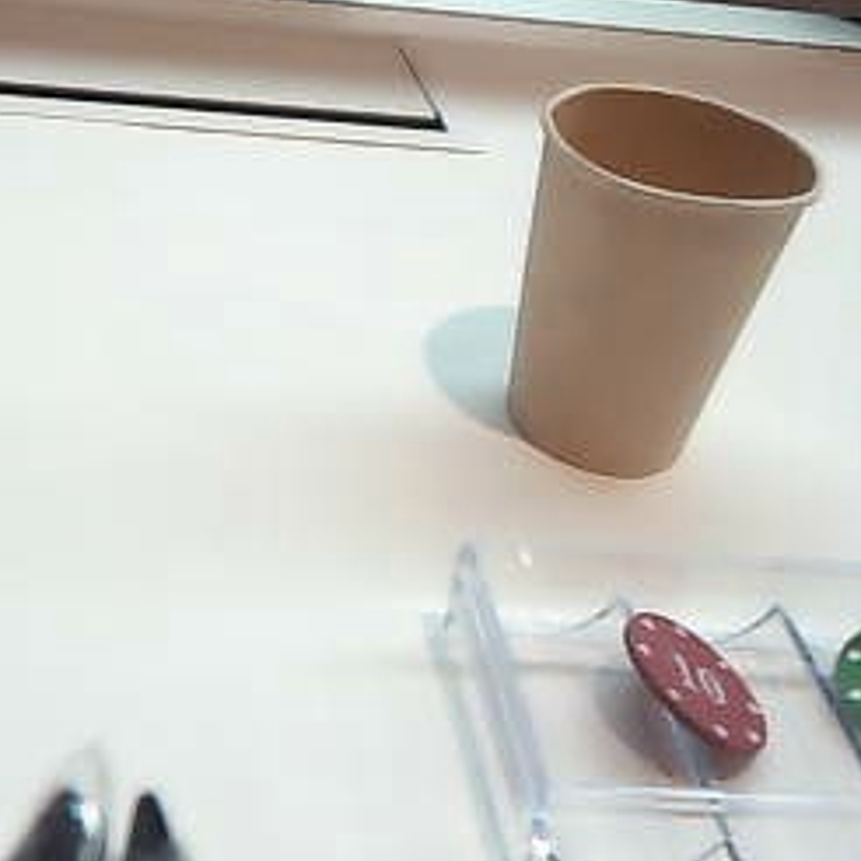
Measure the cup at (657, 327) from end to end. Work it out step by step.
Physical size ≈ 10.8 cm
Endpoints: (639, 474), (688, 96)
Size in pixels = √((688 − 639)² + (474 − 96)²) = 381 px
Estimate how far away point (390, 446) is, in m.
0.439
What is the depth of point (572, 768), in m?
0.344
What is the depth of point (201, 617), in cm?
36.7
